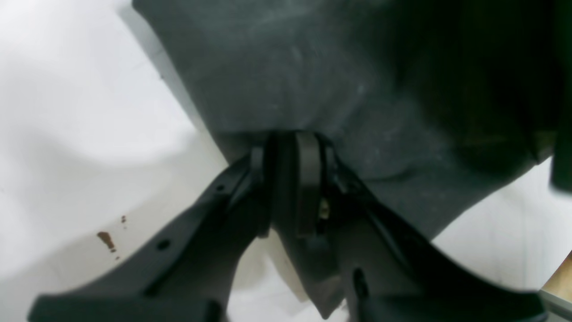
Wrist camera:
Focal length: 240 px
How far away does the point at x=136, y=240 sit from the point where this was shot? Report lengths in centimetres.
approx. 10 cm
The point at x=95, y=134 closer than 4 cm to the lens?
nope
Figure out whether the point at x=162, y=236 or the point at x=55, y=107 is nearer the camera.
the point at x=162, y=236
